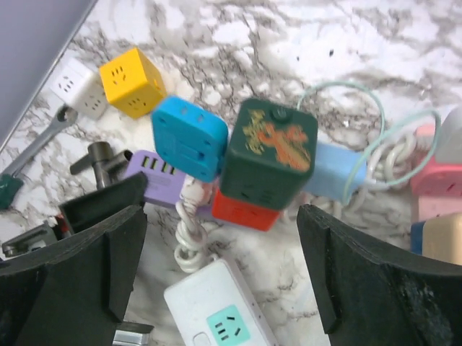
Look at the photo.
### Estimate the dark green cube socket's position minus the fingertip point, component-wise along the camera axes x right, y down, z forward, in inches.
(1.0, -1.0, 0.4)

